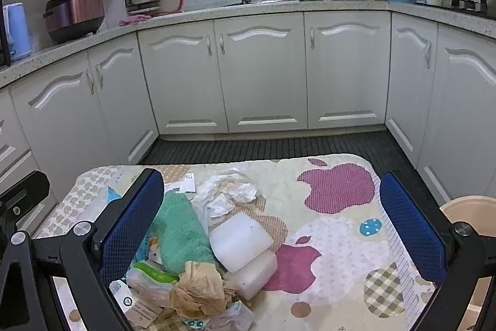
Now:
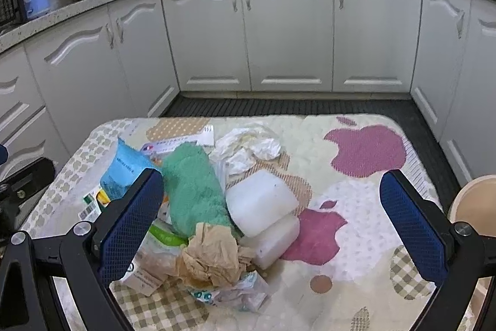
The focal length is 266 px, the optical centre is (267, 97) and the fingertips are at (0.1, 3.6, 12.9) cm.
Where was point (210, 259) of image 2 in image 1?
[199, 291]
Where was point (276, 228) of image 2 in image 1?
[255, 263]
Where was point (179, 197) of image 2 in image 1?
[167, 240]
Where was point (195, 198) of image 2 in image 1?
[181, 241]
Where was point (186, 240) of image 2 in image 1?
[177, 277]
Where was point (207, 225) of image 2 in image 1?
[194, 263]
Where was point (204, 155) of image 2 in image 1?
[187, 201]
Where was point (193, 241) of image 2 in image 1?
[183, 277]
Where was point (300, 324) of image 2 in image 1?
out of view
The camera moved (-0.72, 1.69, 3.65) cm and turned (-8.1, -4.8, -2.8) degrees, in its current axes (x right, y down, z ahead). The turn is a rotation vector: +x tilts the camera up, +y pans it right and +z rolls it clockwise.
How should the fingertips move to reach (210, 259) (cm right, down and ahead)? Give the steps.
Same point in image 1: (199, 291)
Lens distortion: too large to triangulate
Depth by eye ≈ 17.2 cm
Right of the camera ≈ -4.3 cm
Down from the camera ≈ 12.3 cm
From the fingertips = (right, down, depth) − fingertips = (-4.3, 12.3, 17.2) − (0.1, 3.6, 12.9) = (-4.4, 8.7, 4.3) cm
Is that point where the fingertips would close? no
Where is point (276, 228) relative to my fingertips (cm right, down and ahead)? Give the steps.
Same point in image 1: (255, 263)
Lens distortion: too large to triangulate
Depth by eye ≈ 23.5 cm
Right of the camera ≈ 0.9 cm
Down from the camera ≈ 12.6 cm
From the fingertips = (right, down, depth) − fingertips = (0.9, 12.6, 23.5) − (0.1, 3.6, 12.9) = (0.8, 9.0, 10.6) cm
Is that point where the fingertips would close? no
